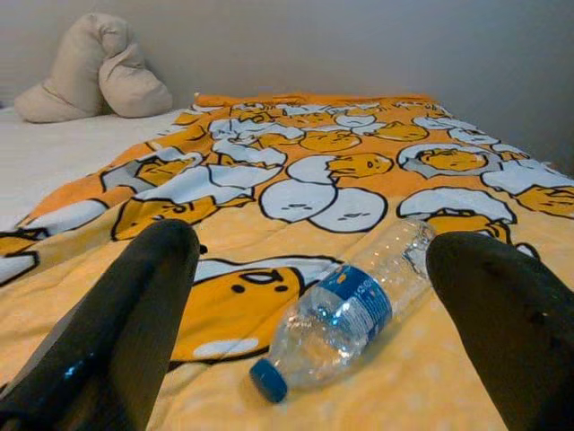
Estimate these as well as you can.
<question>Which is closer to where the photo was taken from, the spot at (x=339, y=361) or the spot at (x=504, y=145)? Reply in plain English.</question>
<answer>Between the spot at (x=339, y=361) and the spot at (x=504, y=145), the one more in the foreground is the spot at (x=339, y=361).</answer>
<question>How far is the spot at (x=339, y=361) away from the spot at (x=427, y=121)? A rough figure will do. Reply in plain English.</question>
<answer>Taking depth into account, the spot at (x=339, y=361) and the spot at (x=427, y=121) are 805 mm apart.</answer>
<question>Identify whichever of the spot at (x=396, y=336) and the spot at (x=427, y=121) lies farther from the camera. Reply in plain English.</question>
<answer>Of the two, the spot at (x=396, y=336) and the spot at (x=427, y=121), the farther is the spot at (x=427, y=121).</answer>
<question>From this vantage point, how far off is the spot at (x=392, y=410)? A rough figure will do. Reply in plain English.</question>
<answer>Looking through the camera, the spot at (x=392, y=410) is about 238 mm away.</answer>
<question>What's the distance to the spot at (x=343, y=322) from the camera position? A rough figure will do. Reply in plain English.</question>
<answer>In this image, the depth of the spot at (x=343, y=322) is roughly 266 mm.</answer>
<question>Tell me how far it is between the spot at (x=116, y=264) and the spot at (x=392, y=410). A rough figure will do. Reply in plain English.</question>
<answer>Going straight from the spot at (x=116, y=264) to the spot at (x=392, y=410) covers 227 mm.</answer>
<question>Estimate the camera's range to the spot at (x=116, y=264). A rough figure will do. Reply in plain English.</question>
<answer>The range from the camera to the spot at (x=116, y=264) is 74 mm.</answer>
